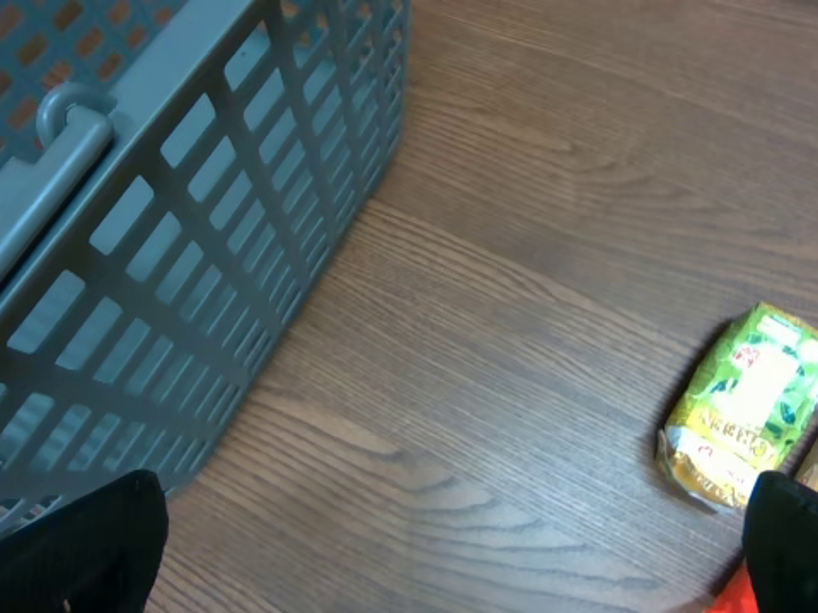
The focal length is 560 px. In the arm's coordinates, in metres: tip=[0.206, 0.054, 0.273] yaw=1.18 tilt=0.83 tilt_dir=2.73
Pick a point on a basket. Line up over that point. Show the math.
Basket: at (99, 298)
Spot straight below the gripper: (432, 519)
Offset right in the picture ≈ -0.114 m
Offset up in the picture ≈ 0.067 m
Picture right, in the arm's axes = (cos(yaw), sin(yaw)) = (cos(1.18), sin(1.18)) = (0.381, 0.925)
Picture up, in the arm's axes = (-sin(yaw), cos(yaw)) = (-0.925, 0.381)
Move = offset right × picture right + offset up × picture up = -0.114 × (0.381, 0.925) + 0.067 × (-0.925, 0.381) = (-0.105, -0.080) m
Goal = tip + move = (0.206, 0.054) + (-0.105, -0.080) = (0.101, -0.026) m
Distance to move = √((-0.105)² + (-0.080)²) = 0.132 m
Already lined up (within 0.02 m)? 0.132 ≥ 0.02, so no
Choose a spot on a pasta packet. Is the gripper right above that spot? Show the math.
Pasta packet: at (740, 418)
Spot straight below the gripper: (432, 519)
Offset right in the picture ≈ 0.195 m
Offset up in the picture ≈ 0.061 m
Picture right, in the arm's axes = (cos(yaw), sin(yaw)) = (cos(1.18), sin(1.18)) = (0.381, 0.925)
Picture up, in the arm's axes = (-sin(yaw), cos(yaw)) = (-0.925, 0.381)
Move = offset right × picture right + offset up × picture up = 0.195 × (0.381, 0.925) + 0.061 × (-0.925, 0.381) = (0.018, 0.204) m
Goal = tip + move = (0.206, 0.054) + (0.018, 0.204) = (0.224, 0.258) m
Distance to move = √(0.018² + 0.204²) = 0.205 m
Lined up (within 0.02 m)? 0.205 ≥ 0.02, so no
